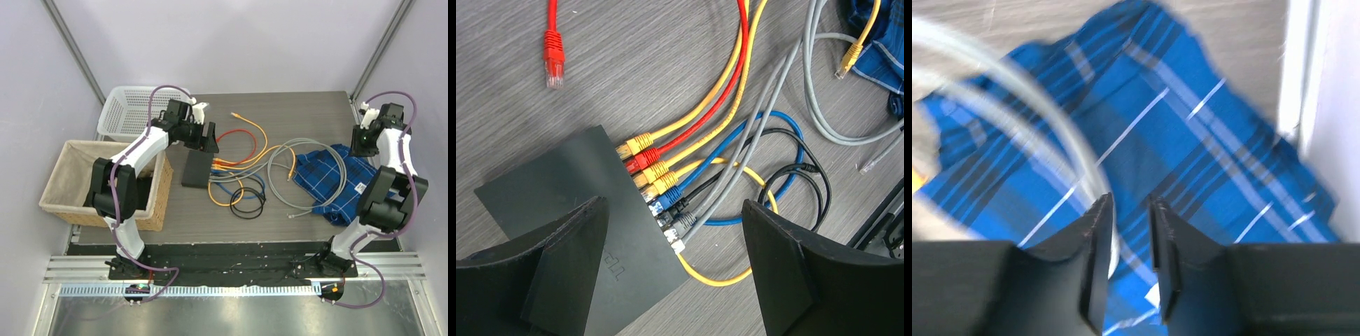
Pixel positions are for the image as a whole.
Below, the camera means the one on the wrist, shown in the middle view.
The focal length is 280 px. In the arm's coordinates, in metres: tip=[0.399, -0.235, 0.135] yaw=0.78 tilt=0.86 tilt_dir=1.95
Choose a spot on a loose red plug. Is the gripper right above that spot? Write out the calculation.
Loose red plug: pixel (554, 59)
Spot straight below the gripper: (632, 182)
Error right in the picture: about -0.056 m
Error up in the picture: about 0.096 m
Picture right, in the arm's axes = (cos(yaw), sin(yaw)) = (cos(0.78), sin(0.78)) = (0.711, 0.703)
Picture up, in the arm's axes = (-sin(yaw), cos(yaw)) = (-0.703, 0.711)
Move = error right * picture right + error up * picture up = -0.056 * (0.711, 0.703) + 0.096 * (-0.703, 0.711) = (-0.107, 0.029) m
Goal = tip + move = (0.399, -0.235) + (-0.107, 0.029) = (0.292, -0.206) m
Length of the move = sqrt((-0.107)^2 + 0.029^2) = 0.111 m
Lined up (within 0.02 m)? 0.111 >= 0.02, so no
